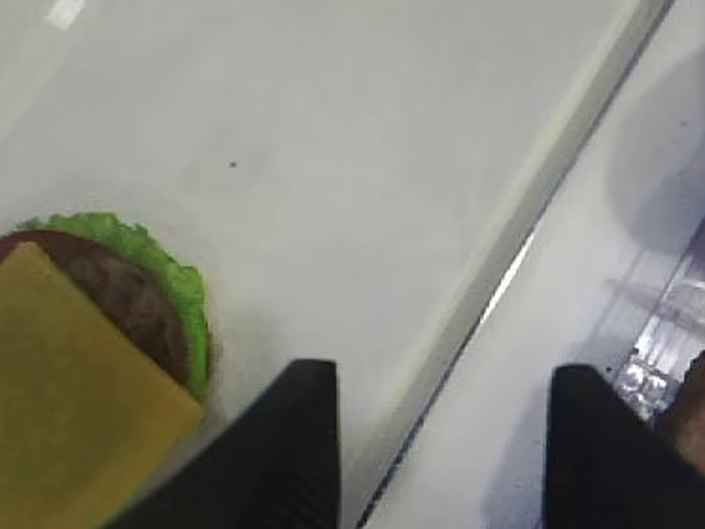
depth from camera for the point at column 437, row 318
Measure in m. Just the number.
0.348
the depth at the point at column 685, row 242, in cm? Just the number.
33.4
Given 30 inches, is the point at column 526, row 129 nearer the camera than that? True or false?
True.
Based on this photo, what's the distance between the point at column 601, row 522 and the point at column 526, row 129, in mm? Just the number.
282
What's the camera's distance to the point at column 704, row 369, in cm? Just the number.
25.1
